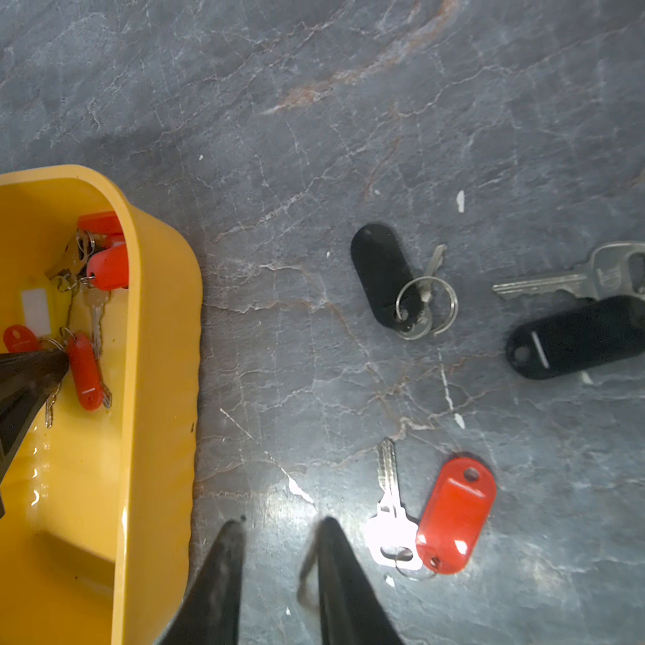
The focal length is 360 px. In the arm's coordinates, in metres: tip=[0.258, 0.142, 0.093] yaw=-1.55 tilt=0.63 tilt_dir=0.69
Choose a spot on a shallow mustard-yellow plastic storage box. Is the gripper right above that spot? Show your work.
Shallow mustard-yellow plastic storage box: pixel (81, 576)
Spot straight below the gripper: (356, 435)
Error right in the image ≈ -0.181 m
Error up in the image ≈ -0.107 m
Image right, in the arm's axes = (cos(yaw), sin(yaw)) = (cos(-1.55), sin(-1.55)) = (0.021, -1.000)
Image up, in the arm's axes = (-sin(yaw), cos(yaw)) = (1.000, 0.021)
Move = error right * image right + error up * image up = -0.181 * (0.021, -1.000) + (-0.107) * (1.000, 0.021) = (-0.111, 0.179) m
Goal = tip + move = (0.258, 0.142) + (-0.111, 0.179) = (0.147, 0.321) m
Length of the move = sqrt((-0.111)^2 + 0.179^2) = 0.211 m
Lined up (within 0.02 m)? 0.211 >= 0.02, so no
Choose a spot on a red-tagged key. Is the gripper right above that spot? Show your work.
Red-tagged key: pixel (460, 502)
Spot straight below the gripper: (356, 435)
Error right in the image ≈ 0.046 m
Error up in the image ≈ -0.020 m
Image right, in the arm's axes = (cos(yaw), sin(yaw)) = (cos(-1.55), sin(-1.55)) = (0.021, -1.000)
Image up, in the arm's axes = (-sin(yaw), cos(yaw)) = (1.000, 0.021)
Move = error right * image right + error up * image up = 0.046 * (0.021, -1.000) + (-0.020) * (1.000, 0.021) = (-0.019, -0.046) m
Goal = tip + move = (0.258, 0.142) + (-0.019, -0.046) = (0.239, 0.096) m
Length of the move = sqrt((-0.019)^2 + (-0.046)^2) = 0.050 m
Lined up (within 0.02 m)? 0.050 >= 0.02, so no
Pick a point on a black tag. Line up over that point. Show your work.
Black tag: pixel (604, 332)
Spot straight below the gripper: (356, 435)
Error right in the image ≈ 0.094 m
Error up in the image ≈ 0.048 m
Image right, in the arm's axes = (cos(yaw), sin(yaw)) = (cos(-1.55), sin(-1.55)) = (0.021, -1.000)
Image up, in the arm's axes = (-sin(yaw), cos(yaw)) = (1.000, 0.021)
Move = error right * image right + error up * image up = 0.094 * (0.021, -1.000) + 0.048 * (1.000, 0.021) = (0.050, -0.093) m
Goal = tip + move = (0.258, 0.142) + (0.050, -0.093) = (0.308, 0.049) m
Length of the move = sqrt(0.050^2 + (-0.093)^2) = 0.106 m
Already lined up (within 0.02 m)? 0.106 >= 0.02, so no
